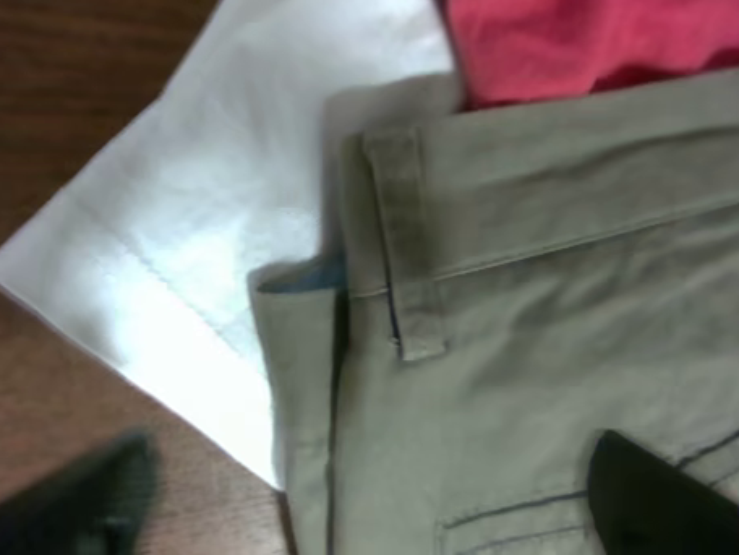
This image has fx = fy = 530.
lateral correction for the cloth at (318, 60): Left
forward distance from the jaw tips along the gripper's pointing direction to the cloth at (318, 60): 5.4 cm
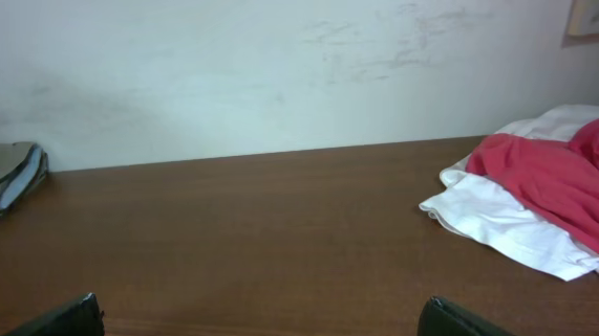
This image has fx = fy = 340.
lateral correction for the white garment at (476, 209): Right
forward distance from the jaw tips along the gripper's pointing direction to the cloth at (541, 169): 29.6 cm
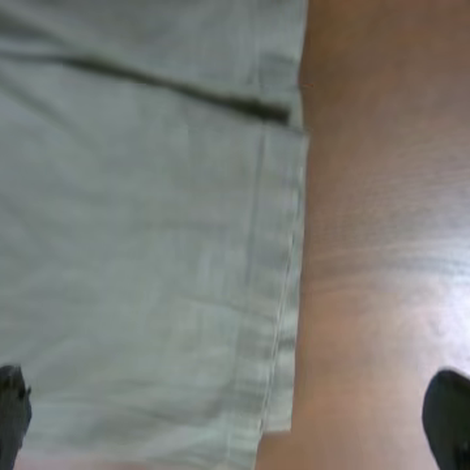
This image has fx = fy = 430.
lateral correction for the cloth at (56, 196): Left
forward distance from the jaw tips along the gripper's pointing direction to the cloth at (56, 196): 14.6 cm
